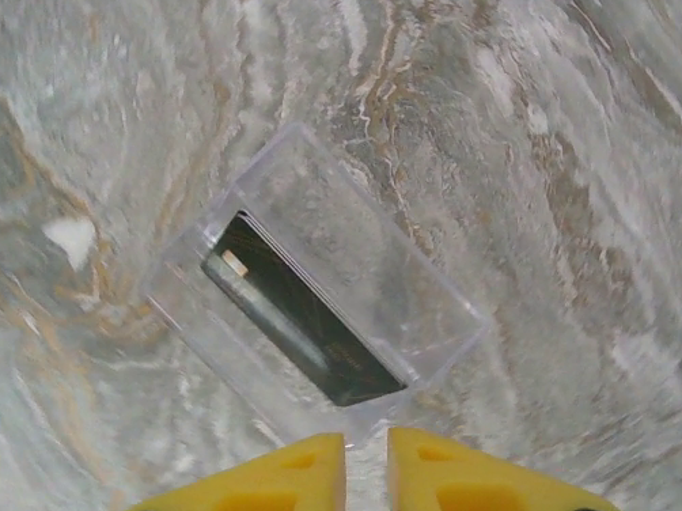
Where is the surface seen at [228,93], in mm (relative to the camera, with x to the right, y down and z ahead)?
(-52, -75, 247)

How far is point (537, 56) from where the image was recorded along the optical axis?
286 mm

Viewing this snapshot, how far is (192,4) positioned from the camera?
248mm

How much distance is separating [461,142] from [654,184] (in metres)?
0.120

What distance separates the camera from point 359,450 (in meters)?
0.239

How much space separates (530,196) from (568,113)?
55 mm

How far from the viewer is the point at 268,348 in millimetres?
236

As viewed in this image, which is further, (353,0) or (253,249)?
(353,0)

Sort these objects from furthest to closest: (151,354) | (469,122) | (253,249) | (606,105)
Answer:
(606,105), (469,122), (151,354), (253,249)

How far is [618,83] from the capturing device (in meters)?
0.295

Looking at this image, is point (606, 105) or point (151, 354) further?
point (606, 105)

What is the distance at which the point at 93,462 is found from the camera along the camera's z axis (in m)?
0.216

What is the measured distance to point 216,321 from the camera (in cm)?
23.3

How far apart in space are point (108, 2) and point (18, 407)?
0.177 metres

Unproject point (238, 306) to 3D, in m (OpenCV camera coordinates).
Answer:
(-0.044, 0.022, 0.231)

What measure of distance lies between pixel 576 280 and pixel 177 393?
0.204 meters

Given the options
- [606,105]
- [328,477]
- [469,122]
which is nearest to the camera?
[328,477]

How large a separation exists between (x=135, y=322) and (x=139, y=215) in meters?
0.046

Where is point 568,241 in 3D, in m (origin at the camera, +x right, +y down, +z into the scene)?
(0.120, -0.008, 0.276)

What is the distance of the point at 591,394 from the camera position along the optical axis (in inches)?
10.54

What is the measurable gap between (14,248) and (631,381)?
0.300 m

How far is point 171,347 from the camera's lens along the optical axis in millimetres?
228

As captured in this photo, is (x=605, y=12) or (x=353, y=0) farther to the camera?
(x=605, y=12)
